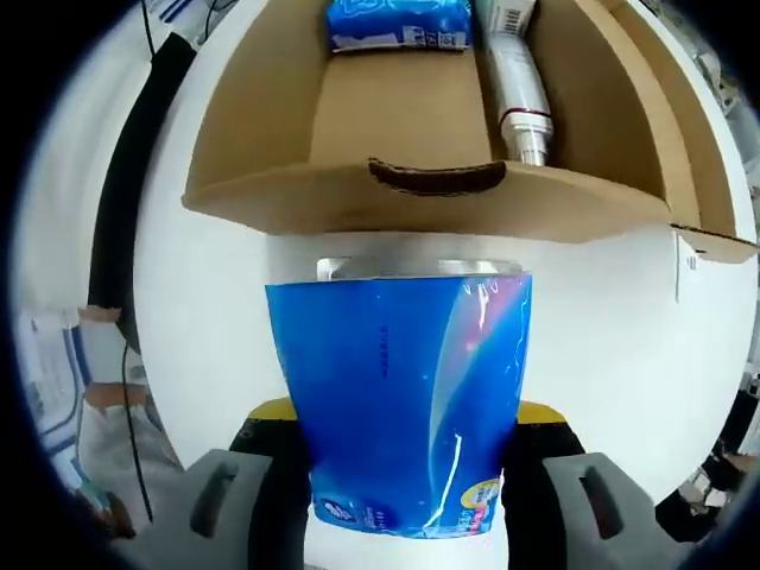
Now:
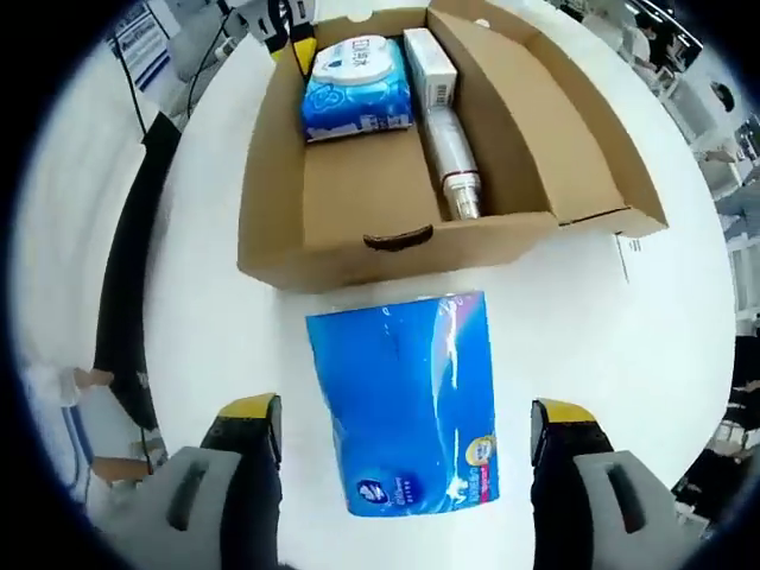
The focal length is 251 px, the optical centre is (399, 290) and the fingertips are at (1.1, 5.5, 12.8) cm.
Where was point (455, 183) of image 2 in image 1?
[520, 122]
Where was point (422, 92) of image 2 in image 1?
[486, 13]
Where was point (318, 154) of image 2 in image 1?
[344, 68]
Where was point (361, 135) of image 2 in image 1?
[402, 51]
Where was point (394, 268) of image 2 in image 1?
[423, 218]
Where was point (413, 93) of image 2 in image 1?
[475, 14]
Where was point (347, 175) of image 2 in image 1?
[376, 92]
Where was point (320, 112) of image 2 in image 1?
[350, 16]
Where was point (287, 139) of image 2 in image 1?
[304, 45]
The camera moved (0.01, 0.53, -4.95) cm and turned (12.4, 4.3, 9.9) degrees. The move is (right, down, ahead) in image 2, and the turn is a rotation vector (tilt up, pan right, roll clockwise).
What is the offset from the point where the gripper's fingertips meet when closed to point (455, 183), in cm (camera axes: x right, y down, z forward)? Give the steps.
Match in image 1: (520, 122)
Lens distortion: too large to triangulate
Depth by eye: about 16.4 cm
Right of the camera: about 4.0 cm
Down from the camera: about -7.6 cm
Offset = (right, down, depth) - fingertips = (4.0, -7.6, 16.4) - (1.1, 5.5, 12.8) = (2.9, -13.1, 3.6) cm
Between the fingers? no
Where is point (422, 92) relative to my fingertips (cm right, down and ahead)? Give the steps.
Match in image 1: (486, 13)
Lens distortion: too large to triangulate
Depth by eye: about 16.7 cm
Right of the camera: about 2.0 cm
Down from the camera: about -17.3 cm
Offset = (right, down, depth) - fingertips = (2.0, -17.3, 16.7) - (1.1, 5.5, 12.8) = (0.9, -22.8, 3.9) cm
Between the fingers? no
